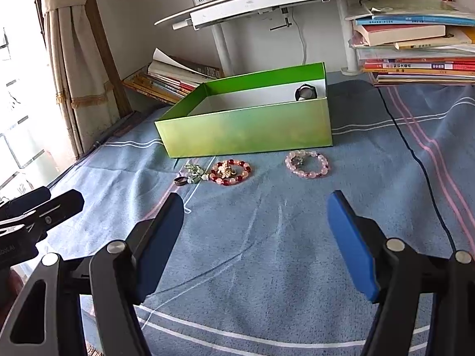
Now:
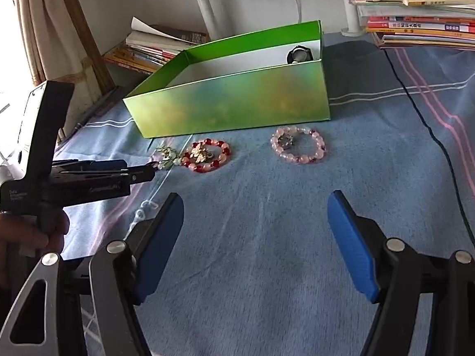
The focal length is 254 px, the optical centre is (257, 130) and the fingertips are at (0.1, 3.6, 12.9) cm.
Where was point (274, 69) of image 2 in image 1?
[285, 104]
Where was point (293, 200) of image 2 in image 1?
[305, 204]
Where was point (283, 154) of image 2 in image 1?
[296, 171]
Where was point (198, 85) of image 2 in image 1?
[219, 115]
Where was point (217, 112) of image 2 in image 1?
[238, 138]
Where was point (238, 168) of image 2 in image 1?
[259, 182]
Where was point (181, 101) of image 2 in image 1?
[205, 127]
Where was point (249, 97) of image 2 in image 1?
[264, 127]
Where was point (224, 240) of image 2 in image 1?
[252, 234]
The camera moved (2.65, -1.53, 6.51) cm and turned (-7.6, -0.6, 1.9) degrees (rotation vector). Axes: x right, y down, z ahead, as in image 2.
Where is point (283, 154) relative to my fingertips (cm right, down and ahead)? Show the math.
In image 1: (296, 171)
Lens distortion: small
Without the rotation = (296, 171) rotated by (7.6, 0.6, -1.9) degrees = (299, 136)
Disparity in y = 136 - 154 = -18 px
Pixels from centre = 136 - 130 = 6 px
Depth = (focal length · move down - pixels from centre · move ahead) / disparity = (254 · (-1.53) - 6 · 6.51) / (-18) = (-388.62 - 39.06) / (-18) = -427.68 / (-18) = 23.8 cm
Right of the camera = (x - centre x) · depth / focal length = (283 - 257) · 23.8 / 254 = 2.4 cm
Down from the camera = (y - centre y) · depth / focal length = (154 - 130) · 23.8 / 254 = 2.2 cm
From the fingertips = (right, down, depth) - fingertips = (2.4, 2.2, 23.8) - (0.1, 3.6, 12.9) = (2.3, -1.4, 10.9) cm
Would the fingertips close on that exact spot? no
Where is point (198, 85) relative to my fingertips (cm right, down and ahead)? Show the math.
In image 1: (219, 115)
Lens distortion: too large to triangulate
Depth ≈ 28.4 cm
Right of the camera ≈ -6.8 cm
Down from the camera ≈ -5.3 cm
From the fingertips = (right, down, depth) - fingertips = (-6.8, -5.3, 28.4) - (0.1, 3.6, 12.9) = (-6.9, -8.9, 15.5) cm
Would the fingertips close on that exact spot? no
